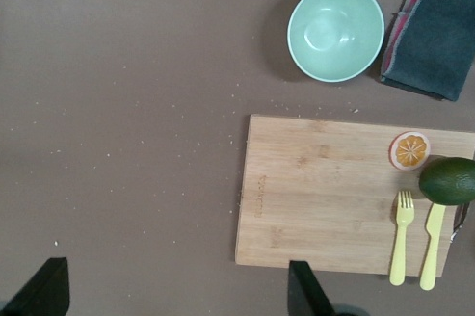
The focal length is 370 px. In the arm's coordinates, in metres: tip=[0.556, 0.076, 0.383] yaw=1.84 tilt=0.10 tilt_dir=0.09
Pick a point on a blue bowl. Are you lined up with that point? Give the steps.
Blue bowl: at (335, 28)
Spot straight below the gripper: (200, 118)
Error right in the picture ≈ 0.181 m
Error up in the picture ≈ 0.122 m
Picture right, in the arm's axes = (cos(yaw), sin(yaw)) = (cos(1.84), sin(1.84)) = (-0.266, 0.964)
Picture up, in the arm's axes = (-sin(yaw), cos(yaw)) = (-0.964, -0.266)
Move = error right × picture right + error up × picture up = 0.181 × (-0.266, 0.964) + 0.122 × (-0.964, -0.266) = (-0.166, 0.142) m
New position = tip + move = (0.556, 0.076) + (-0.166, 0.142) = (0.390, 0.218) m
Length of the move = √((-0.166)² + 0.142²) = 0.218 m
Lined up (within 0.02 m)? 0.218 ≥ 0.02, so no
